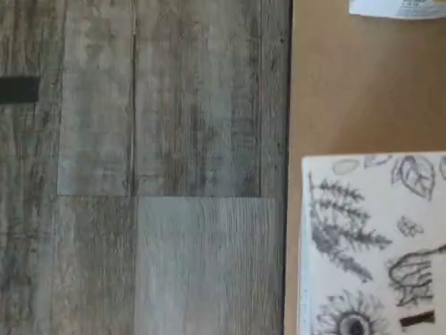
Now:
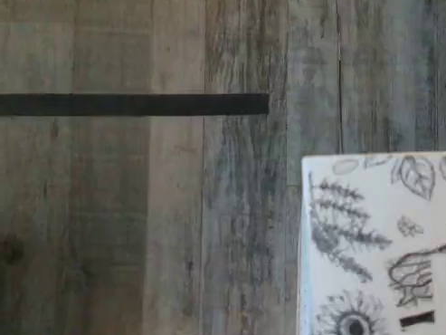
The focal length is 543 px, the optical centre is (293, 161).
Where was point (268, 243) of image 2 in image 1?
[30, 270]
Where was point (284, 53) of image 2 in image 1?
[61, 25]
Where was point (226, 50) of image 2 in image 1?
out of view
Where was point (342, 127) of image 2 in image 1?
[135, 119]
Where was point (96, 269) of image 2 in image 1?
out of view
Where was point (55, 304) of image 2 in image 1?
out of view
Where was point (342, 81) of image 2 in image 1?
[137, 61]
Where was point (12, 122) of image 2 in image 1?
out of view
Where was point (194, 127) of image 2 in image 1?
out of view
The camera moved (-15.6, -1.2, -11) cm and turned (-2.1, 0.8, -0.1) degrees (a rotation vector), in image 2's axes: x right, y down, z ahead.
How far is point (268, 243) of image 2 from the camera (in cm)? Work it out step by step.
Match in image 1: (30, 270)
Lens distortion: small
With the camera's turn undone = (30, 270) rotated by (2.1, -0.8, 0.1) degrees = (22, 250)
Parallax in x = 22 - 268 = -246 px
Pixels from centre = 22 - 293 = -271 px
Depth = (focal length * move right - pixels from centre * move ahead) / parallax = (543 * (-15.6) - (-271) * (-11)) / (-246) = (-8470.8 - 2981) / (-246) = -11451.8 / (-246) = 46.6 cm
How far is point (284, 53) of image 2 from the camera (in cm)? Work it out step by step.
Match in image 1: (61, 25)
Lens distortion: small
With the camera's turn undone = (61, 25) rotated by (2.1, -0.8, 0.1) degrees = (50, 2)
Parallax in x = 50 - 284 = -234 px
Pixels from centre = 50 - 293 = -243 px
Depth = (focal length * move right - pixels from centre * move ahead) / parallax = (543 * (-15.6) - (-243) * (-11)) / (-234) = (-8470.8 - 2673) / (-234) = -11143.8 / (-234) = 47.6 cm
